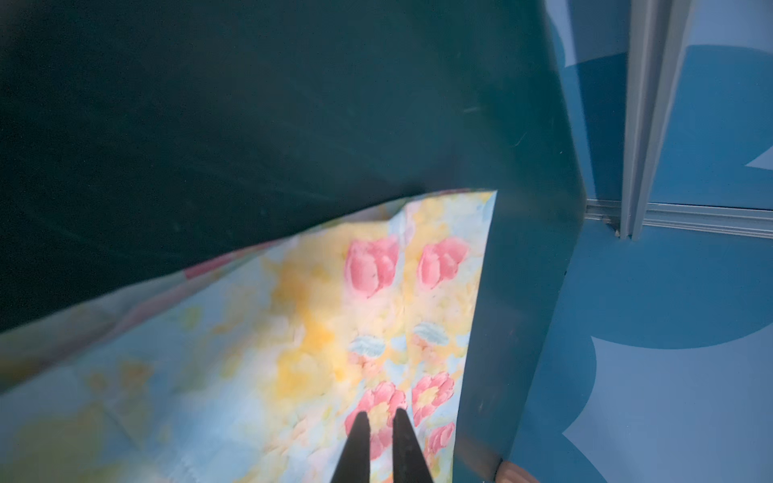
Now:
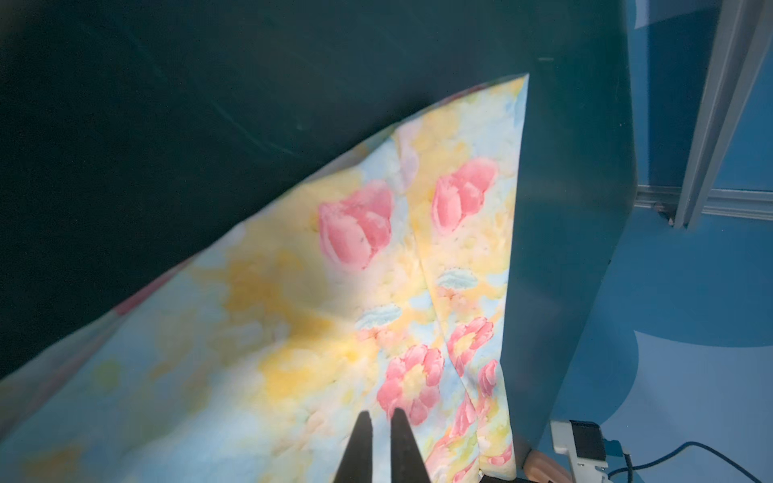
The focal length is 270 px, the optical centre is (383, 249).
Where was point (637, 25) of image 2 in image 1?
[567, 64]
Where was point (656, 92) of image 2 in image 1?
[591, 121]
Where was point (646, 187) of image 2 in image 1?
[594, 201]
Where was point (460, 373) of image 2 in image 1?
hidden
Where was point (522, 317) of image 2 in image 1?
[476, 345]
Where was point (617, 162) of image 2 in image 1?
[563, 184]
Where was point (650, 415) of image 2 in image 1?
[608, 418]
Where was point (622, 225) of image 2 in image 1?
[575, 238]
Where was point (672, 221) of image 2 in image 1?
[618, 232]
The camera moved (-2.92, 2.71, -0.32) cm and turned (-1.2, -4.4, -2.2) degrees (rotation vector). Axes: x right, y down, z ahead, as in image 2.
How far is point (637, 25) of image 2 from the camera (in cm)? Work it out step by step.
Match in image 1: (567, 64)
Lens distortion: small, but non-square pixels can throw off triangulation
Depth by eye ≈ 26.7 cm
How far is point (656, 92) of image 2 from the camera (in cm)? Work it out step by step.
Match in image 1: (591, 121)
Lens distortion: small, but non-square pixels can throw off triangulation
Depth by eye ≈ 32.7 cm
